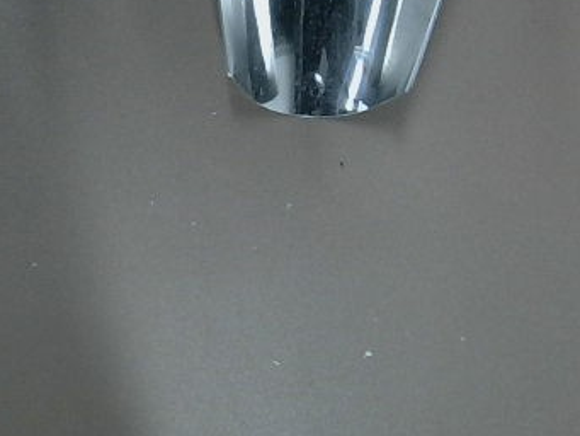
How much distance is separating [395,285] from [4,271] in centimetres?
16.0

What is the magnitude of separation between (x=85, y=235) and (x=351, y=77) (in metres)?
0.12

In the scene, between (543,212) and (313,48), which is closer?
(313,48)

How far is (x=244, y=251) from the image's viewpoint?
32.1cm

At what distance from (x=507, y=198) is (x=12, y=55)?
207 millimetres

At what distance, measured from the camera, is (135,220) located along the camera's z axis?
314 mm

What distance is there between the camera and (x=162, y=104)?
31.0 centimetres

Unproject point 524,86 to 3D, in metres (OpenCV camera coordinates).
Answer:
(0.093, -0.053, 0.326)

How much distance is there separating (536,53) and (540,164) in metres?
0.04

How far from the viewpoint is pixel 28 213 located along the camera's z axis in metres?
0.31

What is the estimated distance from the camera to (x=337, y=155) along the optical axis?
12.63 inches

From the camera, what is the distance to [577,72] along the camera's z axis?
32.7cm

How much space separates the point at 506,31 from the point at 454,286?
104 mm

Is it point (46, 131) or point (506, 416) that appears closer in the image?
point (46, 131)

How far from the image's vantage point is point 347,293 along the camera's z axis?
1.076ft

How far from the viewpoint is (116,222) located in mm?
314

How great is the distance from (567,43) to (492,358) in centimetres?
13.1

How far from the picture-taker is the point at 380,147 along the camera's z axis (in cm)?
32.2

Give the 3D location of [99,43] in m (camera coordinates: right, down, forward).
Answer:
(-0.075, -0.069, 0.304)

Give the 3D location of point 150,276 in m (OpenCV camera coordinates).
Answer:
(-0.057, 0.024, 0.318)

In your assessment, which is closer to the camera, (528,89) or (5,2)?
(5,2)
